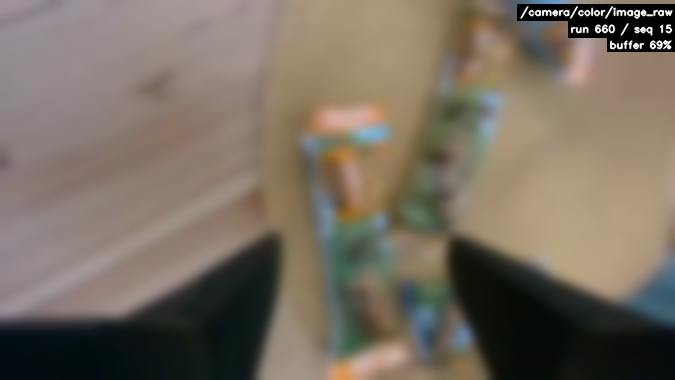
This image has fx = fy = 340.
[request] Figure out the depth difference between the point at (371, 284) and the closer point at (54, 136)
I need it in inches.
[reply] About 2.2 inches.
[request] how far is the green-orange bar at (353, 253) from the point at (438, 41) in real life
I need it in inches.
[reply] About 4.8 inches.
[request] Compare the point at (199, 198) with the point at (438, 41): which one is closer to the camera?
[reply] The point at (199, 198).
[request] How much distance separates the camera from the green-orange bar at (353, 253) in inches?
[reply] About 6.5 inches.
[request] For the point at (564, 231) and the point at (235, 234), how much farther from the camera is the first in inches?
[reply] About 5.5 inches.
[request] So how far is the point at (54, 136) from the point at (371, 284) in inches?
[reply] About 5.7 inches.
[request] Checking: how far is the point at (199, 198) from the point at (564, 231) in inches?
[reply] About 11.8 inches.
